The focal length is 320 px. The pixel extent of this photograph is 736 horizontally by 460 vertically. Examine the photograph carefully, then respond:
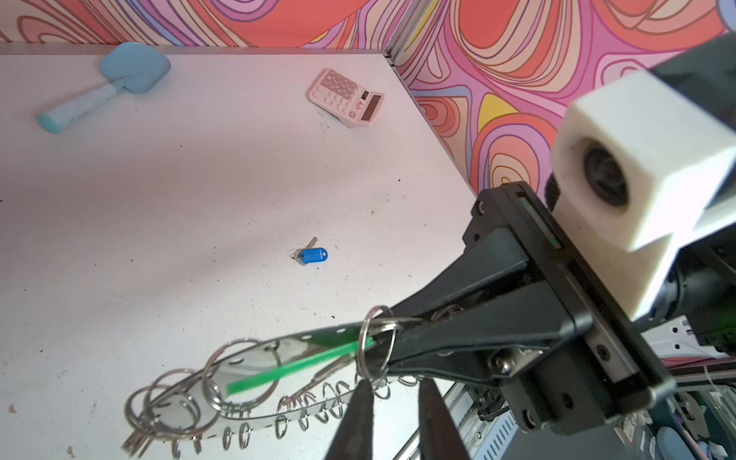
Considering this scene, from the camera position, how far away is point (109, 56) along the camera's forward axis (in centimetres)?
50.5

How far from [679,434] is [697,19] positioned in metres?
0.837

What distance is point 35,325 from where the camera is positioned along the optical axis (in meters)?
0.367

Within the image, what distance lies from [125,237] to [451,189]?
2.035ft

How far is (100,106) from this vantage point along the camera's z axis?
48.4cm

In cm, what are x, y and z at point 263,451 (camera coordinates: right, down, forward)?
(-12.3, 24.6, 40.5)

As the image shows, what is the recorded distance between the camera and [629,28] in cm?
52.6

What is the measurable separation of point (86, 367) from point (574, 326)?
1.517 ft

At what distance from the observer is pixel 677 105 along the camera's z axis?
0.064 meters

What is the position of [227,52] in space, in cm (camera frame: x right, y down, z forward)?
(-27.1, -32.4, 63.7)

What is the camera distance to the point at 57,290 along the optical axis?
38.6cm

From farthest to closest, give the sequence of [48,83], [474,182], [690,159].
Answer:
[474,182] > [48,83] > [690,159]

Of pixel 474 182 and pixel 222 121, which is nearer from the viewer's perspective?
pixel 222 121

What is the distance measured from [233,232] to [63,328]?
7.76 inches

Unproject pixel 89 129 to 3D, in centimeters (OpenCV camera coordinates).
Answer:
(-37.6, -12.9, 46.6)

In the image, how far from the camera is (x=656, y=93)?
0.068 metres

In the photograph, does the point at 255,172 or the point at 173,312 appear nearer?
the point at 173,312

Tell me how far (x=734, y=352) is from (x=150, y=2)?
77.7cm

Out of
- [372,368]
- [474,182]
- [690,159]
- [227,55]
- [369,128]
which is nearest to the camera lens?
[690,159]

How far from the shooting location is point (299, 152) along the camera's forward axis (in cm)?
60.8

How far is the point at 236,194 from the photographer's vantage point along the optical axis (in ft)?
1.709

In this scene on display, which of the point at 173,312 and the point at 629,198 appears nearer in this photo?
the point at 629,198

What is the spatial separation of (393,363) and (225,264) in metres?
0.403
